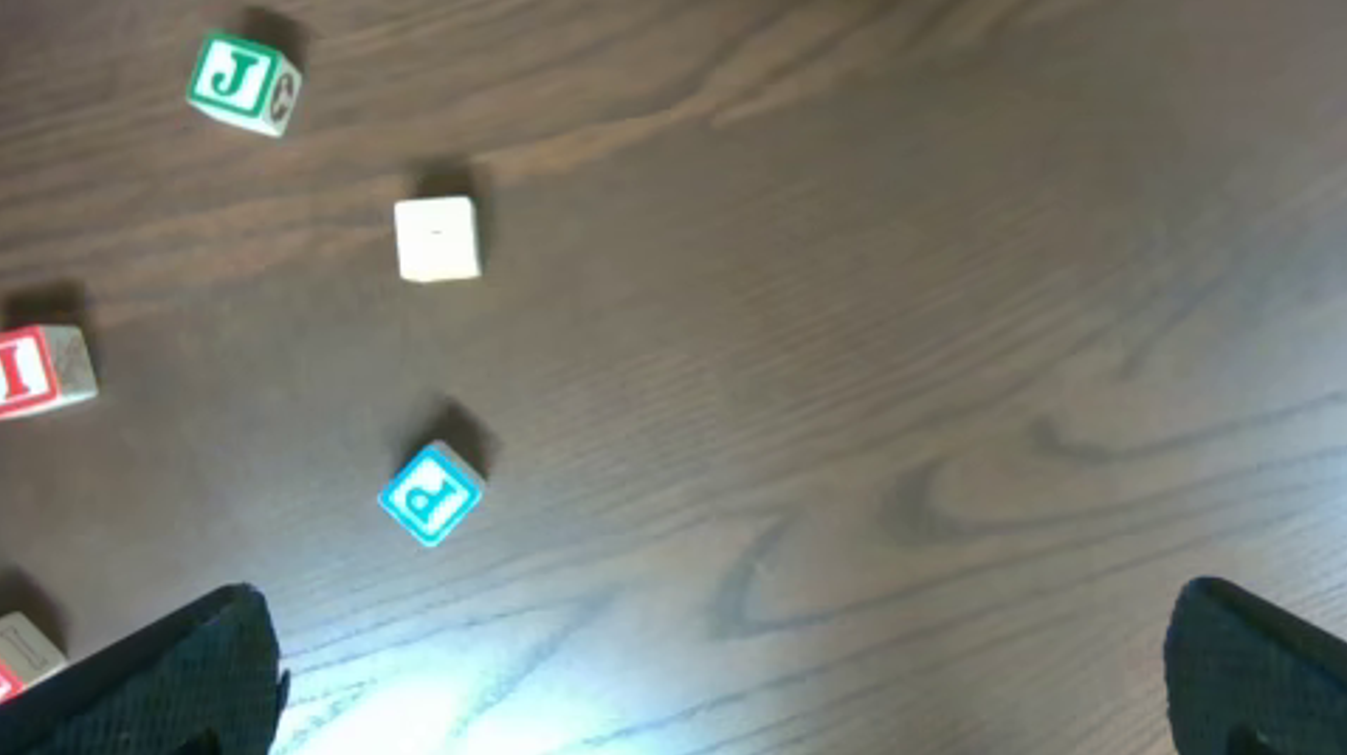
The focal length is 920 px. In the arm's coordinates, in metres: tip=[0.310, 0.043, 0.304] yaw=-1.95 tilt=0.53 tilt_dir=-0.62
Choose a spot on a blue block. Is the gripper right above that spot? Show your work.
Blue block: pixel (429, 494)
Going straight down, the gripper lands at: (610, 450)
Offset right in the image ≈ -0.073 m
Offset up in the image ≈ -0.016 m
Image right, in the arm's axes = (cos(yaw), sin(yaw)) = (cos(-1.95), sin(-1.95)) = (-0.370, -0.929)
Image up, in the arm's axes = (-sin(yaw), cos(yaw)) = (0.929, -0.370)
Move = offset right × image right + offset up × image up = -0.073 × (-0.370, -0.929) + (-0.016) × (0.929, -0.370) = (0.012, 0.074) m
New position = tip + move = (0.310, 0.043) + (0.012, 0.074) = (0.322, 0.117) m
Distance to move = √(0.012² + 0.074²) = 0.075 m
Lined up (within 0.02 m)? 0.075 ≥ 0.02, so no
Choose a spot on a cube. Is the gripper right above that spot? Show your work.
Cube: pixel (249, 80)
Going straight down, the gripper lands at: (610, 450)
Offset right in the image ≈ -0.147 m
Offset up in the image ≈ 0.148 m
Image right, in the arm's axes = (cos(yaw), sin(yaw)) = (cos(-1.95), sin(-1.95)) = (-0.370, -0.929)
Image up, in the arm's axes = (-sin(yaw), cos(yaw)) = (0.929, -0.370)
Move = offset right × image right + offset up × image up = -0.147 × (-0.370, -0.929) + 0.148 × (0.929, -0.370) = (0.192, 0.082) m
New position = tip + move = (0.310, 0.043) + (0.192, 0.082) = (0.502, 0.125) m
Distance to move = √(0.192² + 0.082²) = 0.209 m
Lined up (within 0.02 m)? 0.209 ≥ 0.02, so no
